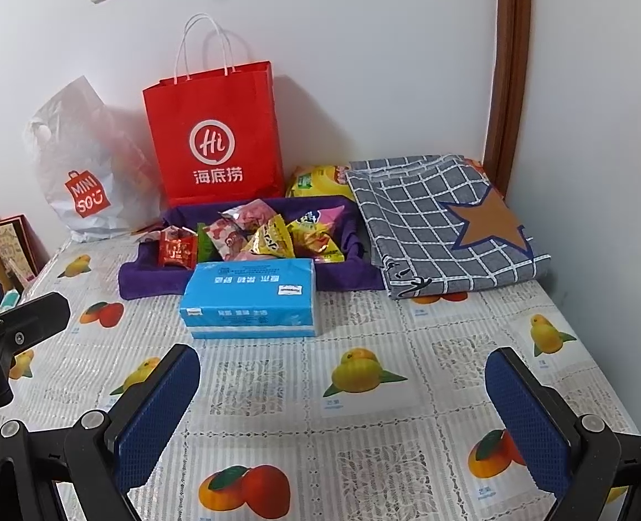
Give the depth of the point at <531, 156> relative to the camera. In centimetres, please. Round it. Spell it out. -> fifty-six centimetres
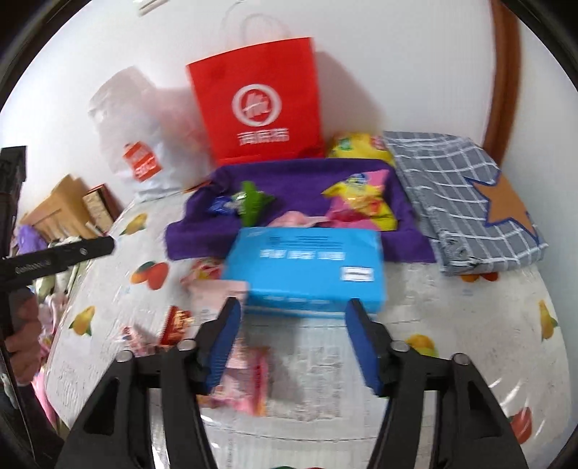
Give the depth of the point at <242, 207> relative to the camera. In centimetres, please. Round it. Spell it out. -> thirty-two centimetres
